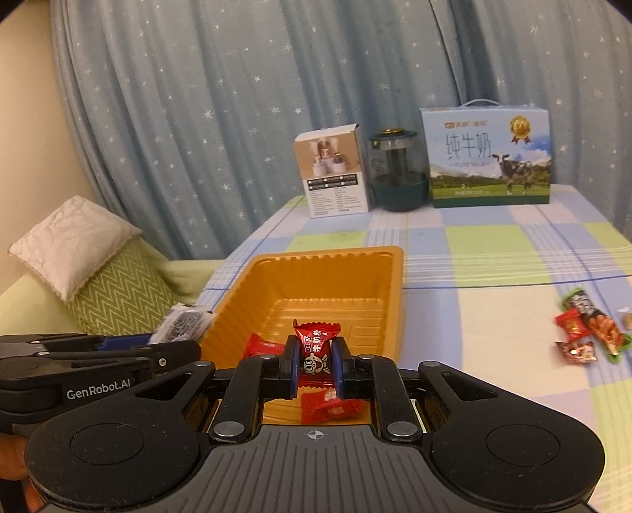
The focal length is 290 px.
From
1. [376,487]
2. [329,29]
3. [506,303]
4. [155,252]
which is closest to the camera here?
[376,487]

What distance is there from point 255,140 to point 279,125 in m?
0.10

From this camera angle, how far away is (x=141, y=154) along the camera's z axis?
1.05 m

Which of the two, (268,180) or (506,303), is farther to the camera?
(268,180)

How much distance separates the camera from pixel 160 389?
0.243 ft

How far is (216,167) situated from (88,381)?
0.96m

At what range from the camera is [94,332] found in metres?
0.81

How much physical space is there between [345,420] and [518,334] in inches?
8.53

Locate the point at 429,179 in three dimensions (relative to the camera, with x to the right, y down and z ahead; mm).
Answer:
(239, -195, 566)

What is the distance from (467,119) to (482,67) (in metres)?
0.26

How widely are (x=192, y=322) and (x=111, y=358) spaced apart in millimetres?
93

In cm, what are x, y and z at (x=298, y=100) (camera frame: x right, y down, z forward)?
(-4.7, -48.8, 73.3)

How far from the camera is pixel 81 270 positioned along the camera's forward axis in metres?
0.78

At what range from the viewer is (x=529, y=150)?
43.9 centimetres

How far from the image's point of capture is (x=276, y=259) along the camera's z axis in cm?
42.2

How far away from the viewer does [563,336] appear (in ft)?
0.80

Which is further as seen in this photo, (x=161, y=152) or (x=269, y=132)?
(x=161, y=152)

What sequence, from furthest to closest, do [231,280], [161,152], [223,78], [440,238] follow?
[161,152] > [223,78] > [231,280] > [440,238]

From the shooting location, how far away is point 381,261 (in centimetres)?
37.2

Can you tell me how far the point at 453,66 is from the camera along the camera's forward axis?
0.51m

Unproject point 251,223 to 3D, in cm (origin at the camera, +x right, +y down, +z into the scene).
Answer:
(-22.7, -17.9, 103.7)

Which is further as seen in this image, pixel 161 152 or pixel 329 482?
pixel 161 152

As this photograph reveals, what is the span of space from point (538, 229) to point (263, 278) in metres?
0.49
